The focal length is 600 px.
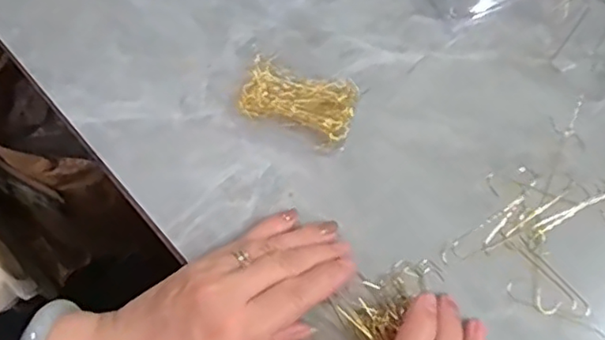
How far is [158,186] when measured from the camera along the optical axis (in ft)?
1.237

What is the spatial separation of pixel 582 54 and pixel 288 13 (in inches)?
8.00

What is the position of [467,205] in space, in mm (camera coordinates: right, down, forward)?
(102, 22, 371)

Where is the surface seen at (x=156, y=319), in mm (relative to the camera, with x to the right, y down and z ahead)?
(-74, 76, 305)

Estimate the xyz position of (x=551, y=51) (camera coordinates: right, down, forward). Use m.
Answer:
(0.170, -0.081, 0.407)

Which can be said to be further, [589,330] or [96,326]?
[589,330]

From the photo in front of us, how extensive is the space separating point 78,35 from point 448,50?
25.3 cm

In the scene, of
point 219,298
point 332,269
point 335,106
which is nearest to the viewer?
point 219,298

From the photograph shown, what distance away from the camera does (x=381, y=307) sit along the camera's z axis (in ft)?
1.125

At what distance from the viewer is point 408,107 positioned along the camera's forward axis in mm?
393

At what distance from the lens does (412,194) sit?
373 mm

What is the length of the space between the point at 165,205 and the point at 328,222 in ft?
0.334

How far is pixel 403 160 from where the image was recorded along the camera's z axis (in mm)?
381

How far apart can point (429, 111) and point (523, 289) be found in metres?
0.125

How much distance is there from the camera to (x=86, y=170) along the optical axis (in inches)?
27.79

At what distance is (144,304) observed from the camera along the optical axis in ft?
1.044

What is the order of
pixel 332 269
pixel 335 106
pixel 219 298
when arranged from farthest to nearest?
pixel 335 106 > pixel 332 269 > pixel 219 298

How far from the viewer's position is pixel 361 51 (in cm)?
40.8

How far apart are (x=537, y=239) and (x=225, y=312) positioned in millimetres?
196

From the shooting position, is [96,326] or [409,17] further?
[409,17]

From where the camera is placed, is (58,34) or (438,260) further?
(58,34)

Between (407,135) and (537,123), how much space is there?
0.283ft

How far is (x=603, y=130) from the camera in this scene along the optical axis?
0.389 m
